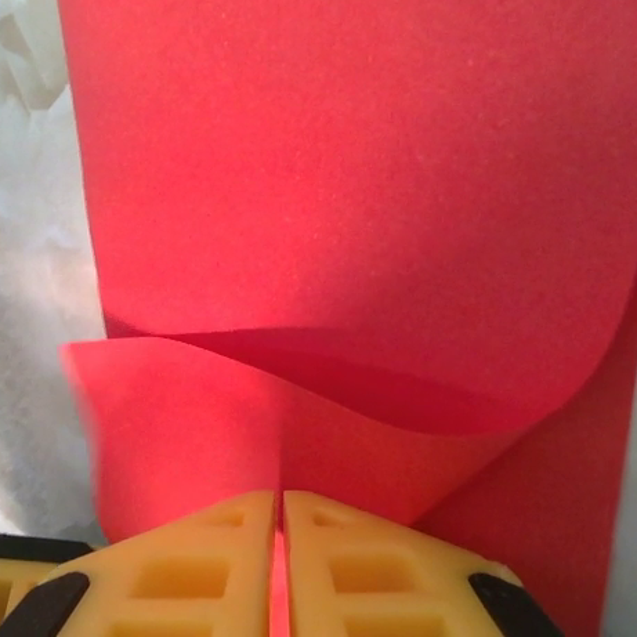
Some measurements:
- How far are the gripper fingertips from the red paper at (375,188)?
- 5.7 cm
